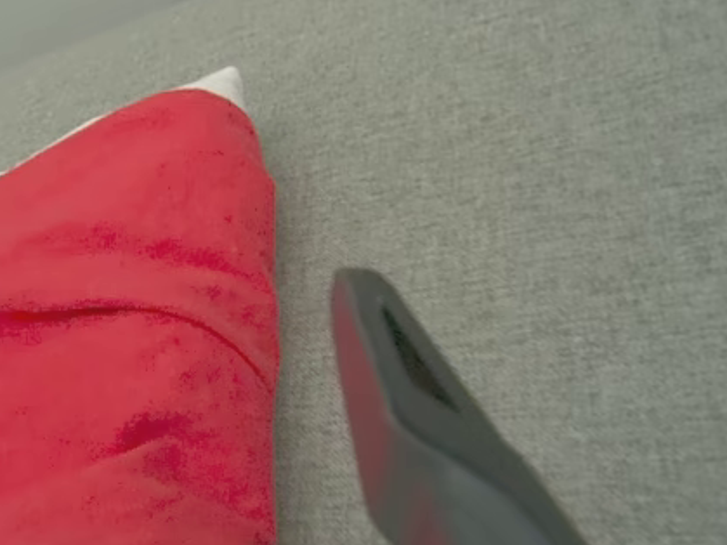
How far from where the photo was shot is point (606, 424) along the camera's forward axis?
18.1cm

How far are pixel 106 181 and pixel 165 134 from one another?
21 millimetres

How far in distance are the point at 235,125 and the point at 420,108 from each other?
2.06 inches

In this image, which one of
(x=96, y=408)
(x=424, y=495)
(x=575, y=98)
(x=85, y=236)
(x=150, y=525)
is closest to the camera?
(x=424, y=495)

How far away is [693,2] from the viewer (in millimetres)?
236

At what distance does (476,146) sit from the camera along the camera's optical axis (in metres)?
0.233

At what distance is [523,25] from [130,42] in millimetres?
170

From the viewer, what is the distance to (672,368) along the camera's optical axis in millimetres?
184

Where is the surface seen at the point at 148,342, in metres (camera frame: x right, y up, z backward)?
(-0.046, -0.016, -0.183)

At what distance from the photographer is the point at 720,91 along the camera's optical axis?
217mm

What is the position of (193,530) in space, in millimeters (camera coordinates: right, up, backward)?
(-31, -48, -159)

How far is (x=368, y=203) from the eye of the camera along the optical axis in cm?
23.4

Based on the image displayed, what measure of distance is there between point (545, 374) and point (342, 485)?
0.047 metres

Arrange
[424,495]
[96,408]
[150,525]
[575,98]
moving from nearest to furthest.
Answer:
[424,495] < [150,525] < [96,408] < [575,98]

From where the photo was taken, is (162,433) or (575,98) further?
(575,98)

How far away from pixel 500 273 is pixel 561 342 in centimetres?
2.2

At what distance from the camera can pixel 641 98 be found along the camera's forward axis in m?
0.223

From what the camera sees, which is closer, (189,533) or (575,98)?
(189,533)

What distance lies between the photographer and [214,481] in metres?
0.171

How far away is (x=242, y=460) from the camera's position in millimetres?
177

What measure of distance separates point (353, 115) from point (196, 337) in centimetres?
9.9

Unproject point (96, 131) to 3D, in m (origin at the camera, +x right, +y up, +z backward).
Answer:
(-0.075, 0.040, -0.236)
